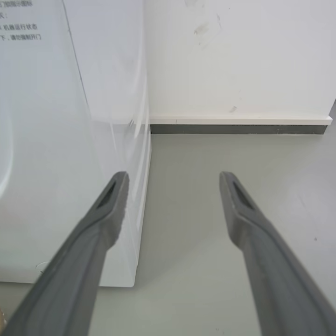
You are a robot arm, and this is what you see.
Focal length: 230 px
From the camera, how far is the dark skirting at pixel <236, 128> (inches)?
35.4 inches or so.
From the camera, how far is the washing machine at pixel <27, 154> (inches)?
9.2 inches or so.
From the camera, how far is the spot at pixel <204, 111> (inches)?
33.9 inches or so.
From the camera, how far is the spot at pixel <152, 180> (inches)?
29.0 inches or so.
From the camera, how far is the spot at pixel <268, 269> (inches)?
2.7 inches or so.
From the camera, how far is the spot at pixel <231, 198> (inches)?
3.7 inches or so.
